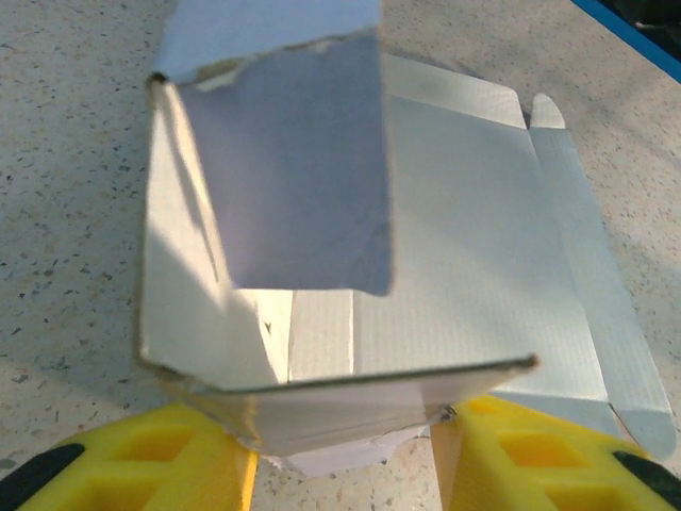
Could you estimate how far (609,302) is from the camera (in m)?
0.23

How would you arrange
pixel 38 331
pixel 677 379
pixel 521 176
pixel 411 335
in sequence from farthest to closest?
pixel 521 176, pixel 677 379, pixel 411 335, pixel 38 331

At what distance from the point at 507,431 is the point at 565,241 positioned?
21.5 cm

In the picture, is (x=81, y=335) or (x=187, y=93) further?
(x=81, y=335)

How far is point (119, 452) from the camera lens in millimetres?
64

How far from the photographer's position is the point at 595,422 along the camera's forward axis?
194 mm

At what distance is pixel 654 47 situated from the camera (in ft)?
1.55

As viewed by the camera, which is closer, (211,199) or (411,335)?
(211,199)

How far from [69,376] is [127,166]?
0.10 meters

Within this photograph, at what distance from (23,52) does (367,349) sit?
22.8 centimetres

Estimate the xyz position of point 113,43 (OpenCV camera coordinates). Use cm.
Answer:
(-12.8, -11.9, 23.0)

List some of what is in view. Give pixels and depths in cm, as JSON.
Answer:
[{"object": "paper box", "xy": [447, 245], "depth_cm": 22.3}]

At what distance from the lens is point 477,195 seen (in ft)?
0.82

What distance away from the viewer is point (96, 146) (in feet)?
0.64

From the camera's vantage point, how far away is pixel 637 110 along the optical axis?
36.1cm

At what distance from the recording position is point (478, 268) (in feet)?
0.72

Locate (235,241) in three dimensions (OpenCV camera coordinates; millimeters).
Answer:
(-17, -2, 66)

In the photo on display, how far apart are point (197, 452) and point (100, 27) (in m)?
0.26
